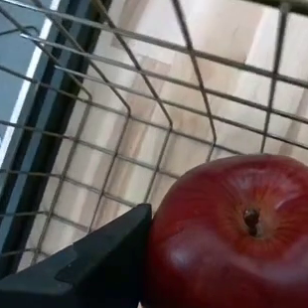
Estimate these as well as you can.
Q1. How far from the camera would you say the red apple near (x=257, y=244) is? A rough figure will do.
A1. Around 77 mm.

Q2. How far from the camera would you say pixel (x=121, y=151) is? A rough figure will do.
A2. Around 214 mm.

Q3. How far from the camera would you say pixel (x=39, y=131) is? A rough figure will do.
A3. Around 210 mm.

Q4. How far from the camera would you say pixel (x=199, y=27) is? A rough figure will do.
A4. Around 202 mm.

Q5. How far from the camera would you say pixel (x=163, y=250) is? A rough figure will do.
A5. Around 84 mm.

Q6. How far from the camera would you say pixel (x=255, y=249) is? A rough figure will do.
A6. Around 75 mm.

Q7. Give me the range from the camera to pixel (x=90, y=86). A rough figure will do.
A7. Around 224 mm.

